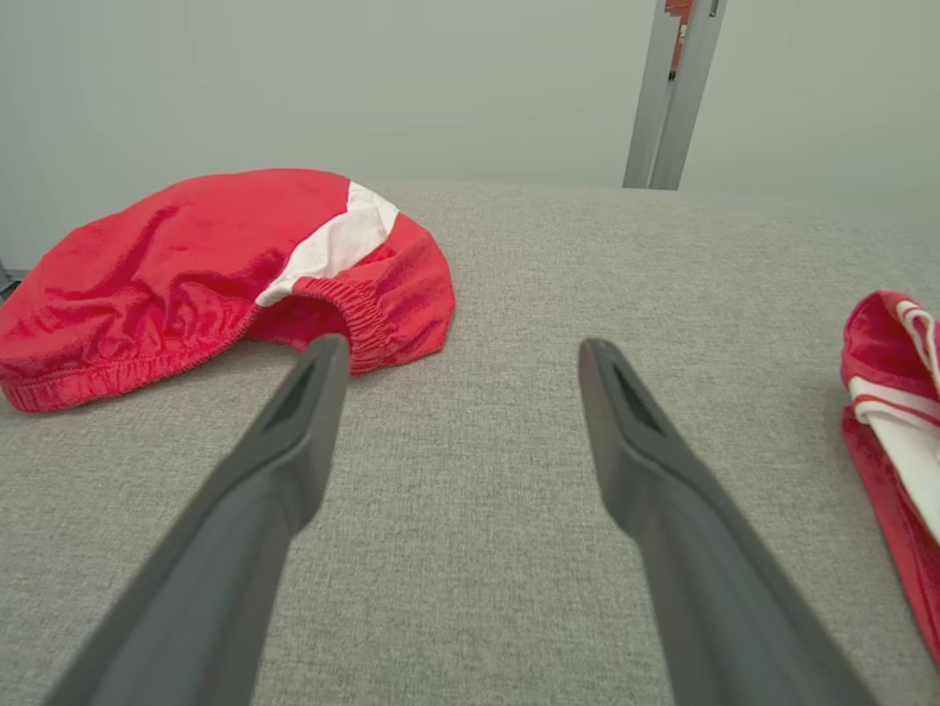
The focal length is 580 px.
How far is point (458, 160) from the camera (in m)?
0.787
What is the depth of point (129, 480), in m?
0.230
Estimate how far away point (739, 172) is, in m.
0.774
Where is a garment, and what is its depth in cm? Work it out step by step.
Pixel: (273, 256)
Edges: (2, 308), (442, 255)
Apparent span = √((442 − 2)² + (308 − 255)²) = 443 px
Real span ≈ 22.1 cm
Depth = focal length × real span ÷ apparent span = 580 × 22.1 ÷ 443 = 28.9 cm
